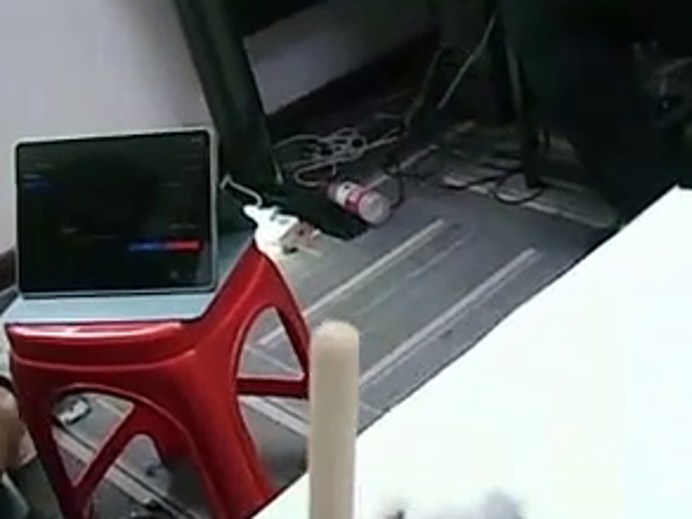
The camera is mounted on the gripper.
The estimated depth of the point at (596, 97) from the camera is 190.8 centimeters.
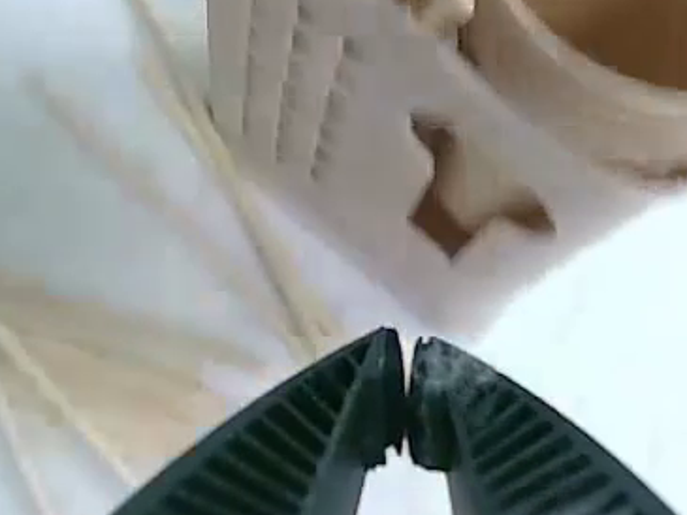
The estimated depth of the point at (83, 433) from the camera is 29.8 centimeters.
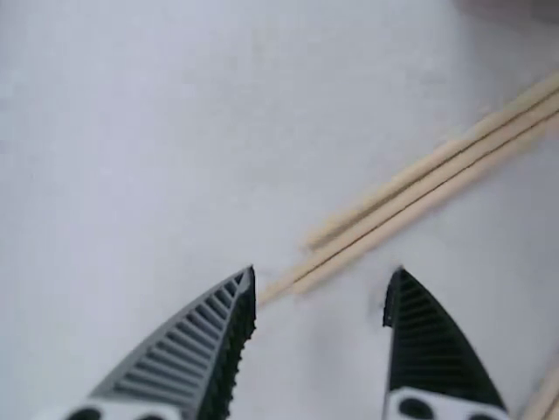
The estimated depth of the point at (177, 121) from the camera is 20.2 centimeters.
